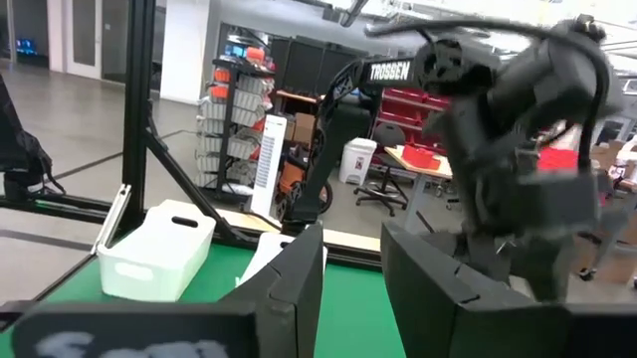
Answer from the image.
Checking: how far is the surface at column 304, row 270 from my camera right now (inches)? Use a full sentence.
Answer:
The camera is separated from the surface at column 304, row 270 by 2.8in.
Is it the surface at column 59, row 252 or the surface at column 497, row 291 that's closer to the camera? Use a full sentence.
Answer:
Between the surface at column 59, row 252 and the surface at column 497, row 291, the one more in the foreground is the surface at column 497, row 291.
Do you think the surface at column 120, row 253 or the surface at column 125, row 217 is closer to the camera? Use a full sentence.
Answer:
From the camera's viewpoint, the closer of the surface at column 120, row 253 and the surface at column 125, row 217 is the surface at column 120, row 253.
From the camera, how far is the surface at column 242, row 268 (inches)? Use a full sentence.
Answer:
Seen from the camera, the surface at column 242, row 268 lies at a depth of 25.9in.
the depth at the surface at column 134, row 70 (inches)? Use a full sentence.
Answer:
Along the camera's viewing axis, the surface at column 134, row 70 is 23.6in out.
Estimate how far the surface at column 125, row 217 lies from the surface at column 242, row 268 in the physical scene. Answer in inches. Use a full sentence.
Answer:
The Euclidean distance from the surface at column 242, row 268 to the surface at column 125, row 217 measures 10.9in.
